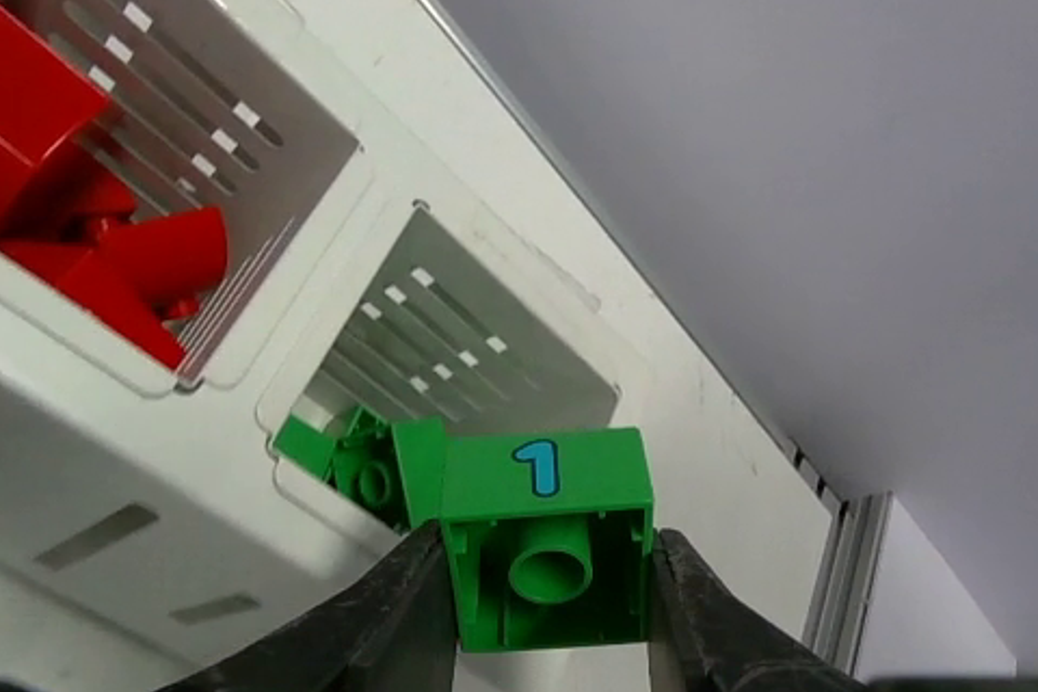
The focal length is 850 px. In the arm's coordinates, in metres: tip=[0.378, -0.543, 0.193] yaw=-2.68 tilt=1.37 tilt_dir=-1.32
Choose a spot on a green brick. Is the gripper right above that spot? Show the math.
Green brick: at (546, 511)
Spot straight below the gripper: (554, 544)
Error right in the picture: about -0.014 m
Error up in the picture: about 0.000 m
Picture right, in the arm's axes = (cos(yaw), sin(yaw)) = (cos(-2.68), sin(-2.68)) = (-0.895, -0.445)
Picture up, in the arm's axes = (-sin(yaw), cos(yaw)) = (0.445, -0.895)
Move = error right * picture right + error up * picture up = -0.014 * (-0.895, -0.445) + 0.000 * (0.445, -0.895) = (0.013, 0.006) m
New position = tip + move = (0.378, -0.543) + (0.013, 0.006) = (0.391, -0.537) m
Length of the move = sqrt(0.013^2 + 0.006^2) = 0.014 m
Lined up (within 0.02 m)? 0.014 < 0.02, so yes
